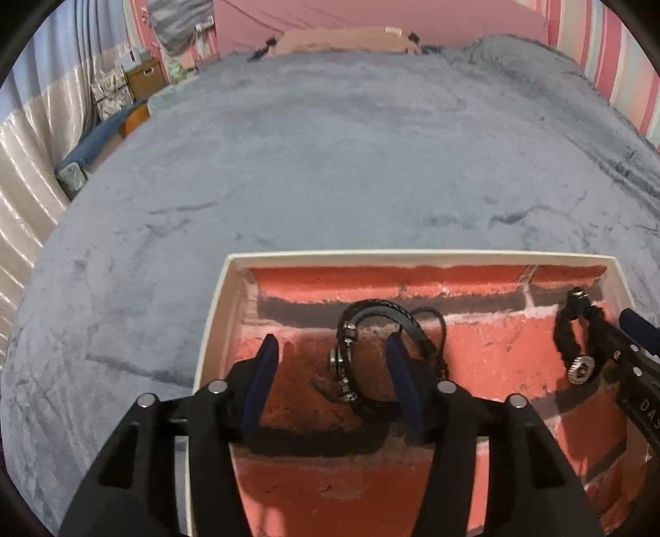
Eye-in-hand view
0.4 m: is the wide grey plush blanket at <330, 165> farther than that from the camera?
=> no
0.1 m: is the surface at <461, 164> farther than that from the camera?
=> yes
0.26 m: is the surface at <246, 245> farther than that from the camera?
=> no
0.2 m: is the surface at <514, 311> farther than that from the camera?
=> no
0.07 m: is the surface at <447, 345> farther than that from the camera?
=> yes
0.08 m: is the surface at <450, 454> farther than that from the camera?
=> no
